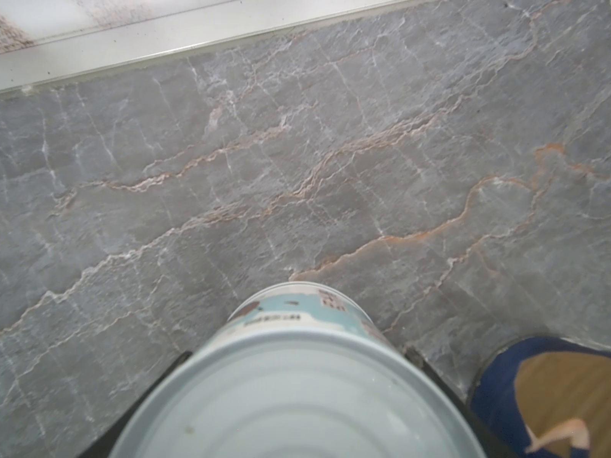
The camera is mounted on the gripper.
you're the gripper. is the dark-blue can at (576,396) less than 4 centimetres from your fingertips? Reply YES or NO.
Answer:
NO.
